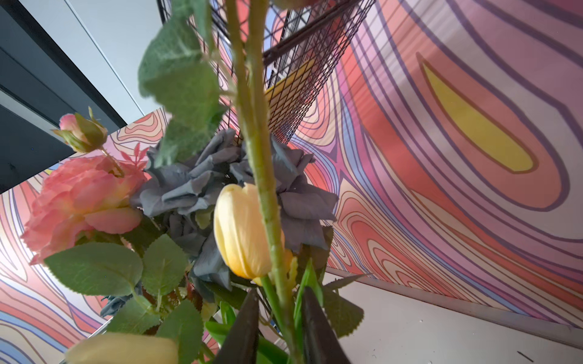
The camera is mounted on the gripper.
Imagine arms parked at each side of the frame. Which arm, right or left, would need to stretch less to reach the green leaf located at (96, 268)?

Left.

Measured horizontally, which side edge of the photo is a shorter distance from the green leaf: left or right?

Left.

